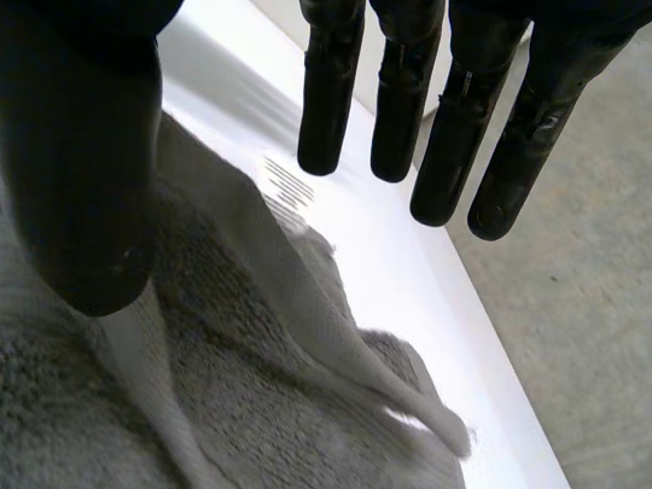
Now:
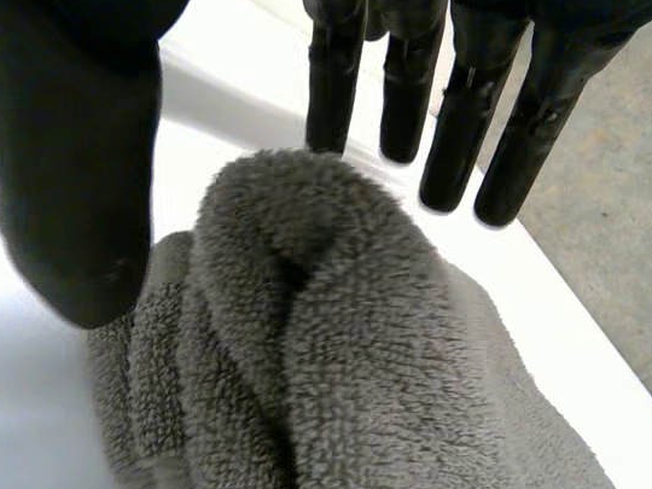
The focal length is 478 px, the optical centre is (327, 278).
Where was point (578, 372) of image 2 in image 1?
[501, 463]
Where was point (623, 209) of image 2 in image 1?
[573, 277]
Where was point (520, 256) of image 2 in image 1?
[459, 312]
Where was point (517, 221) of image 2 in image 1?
[462, 268]
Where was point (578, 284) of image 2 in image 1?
[514, 348]
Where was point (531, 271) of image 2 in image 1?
[468, 330]
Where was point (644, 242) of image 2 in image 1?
[588, 317]
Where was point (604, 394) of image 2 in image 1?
[523, 488]
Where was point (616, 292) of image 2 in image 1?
[551, 365]
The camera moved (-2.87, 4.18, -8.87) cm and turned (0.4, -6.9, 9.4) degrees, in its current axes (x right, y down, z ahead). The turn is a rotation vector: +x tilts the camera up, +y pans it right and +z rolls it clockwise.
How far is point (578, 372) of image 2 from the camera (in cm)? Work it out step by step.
Same point in image 1: (501, 463)
Lens distortion: small
With the camera's turn undone = (501, 463) rotated by (-0.4, 6.9, -9.4) degrees = (601, 440)
Shift in y = 440 - 372 = 68 px
Pixels from centre = 440 - 278 = 162 px
Depth = (focal length * move down - pixels from centre * move ahead) / shift = (478 * 4.18 - 162 * (-8.87)) / 68 = (1998.04 - (-1436.94)) / 68 = 3434.98 / 68 = 50.5 cm
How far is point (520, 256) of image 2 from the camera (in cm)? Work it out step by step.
Same point in image 1: (459, 312)
Lens distortion: small
With the camera's turn undone = (459, 312) rotated by (-0.4, 6.9, -9.4) degrees = (528, 289)
Shift in y = 289 - 256 = 33 px
Pixels from centre = 289 - 278 = 11 px
Depth = (focal length * move down - pixels from centre * move ahead) / shift = (478 * 4.18 - 11 * (-8.87)) / 33 = (1998.04 - (-97.57)) / 33 = 2095.61 / 33 = 63.5 cm
